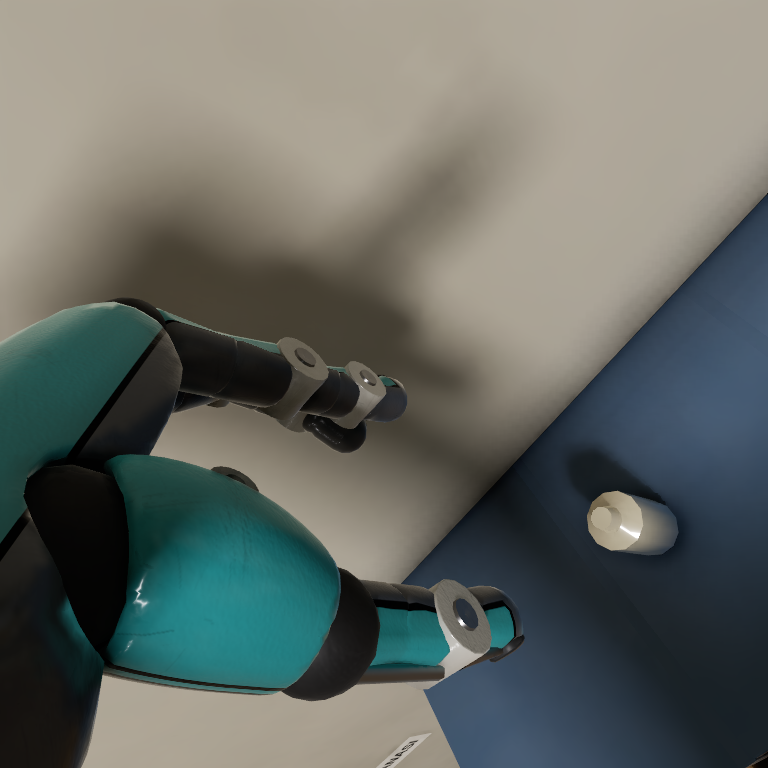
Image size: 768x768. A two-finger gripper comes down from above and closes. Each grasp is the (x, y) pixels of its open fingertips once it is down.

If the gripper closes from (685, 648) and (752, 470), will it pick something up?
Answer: No

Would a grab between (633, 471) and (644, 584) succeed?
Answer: Yes

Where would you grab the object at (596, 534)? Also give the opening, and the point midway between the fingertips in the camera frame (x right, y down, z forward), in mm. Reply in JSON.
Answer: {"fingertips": [[631, 584], [647, 470]], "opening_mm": 44, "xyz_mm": [100, 56, 250]}

